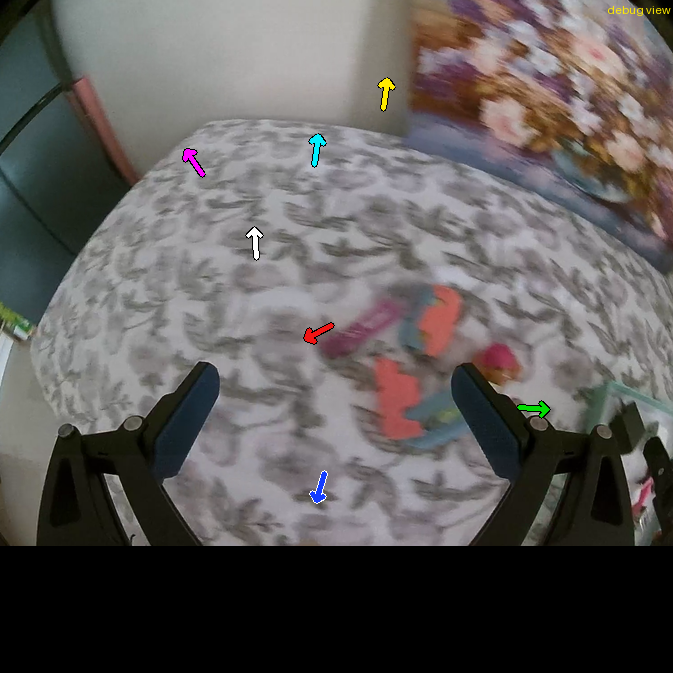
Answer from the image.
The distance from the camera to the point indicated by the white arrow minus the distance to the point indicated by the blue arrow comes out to 16.7cm.
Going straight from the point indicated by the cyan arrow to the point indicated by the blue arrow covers 51.7cm.
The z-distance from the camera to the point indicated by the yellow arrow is 39.5cm.
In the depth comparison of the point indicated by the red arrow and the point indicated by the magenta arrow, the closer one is the point indicated by the red arrow.
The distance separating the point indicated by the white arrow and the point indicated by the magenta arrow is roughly 34.9cm.
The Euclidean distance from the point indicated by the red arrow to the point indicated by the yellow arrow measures 44.3cm.
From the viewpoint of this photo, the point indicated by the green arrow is 18.8cm away.
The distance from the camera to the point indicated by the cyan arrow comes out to 45.1cm.
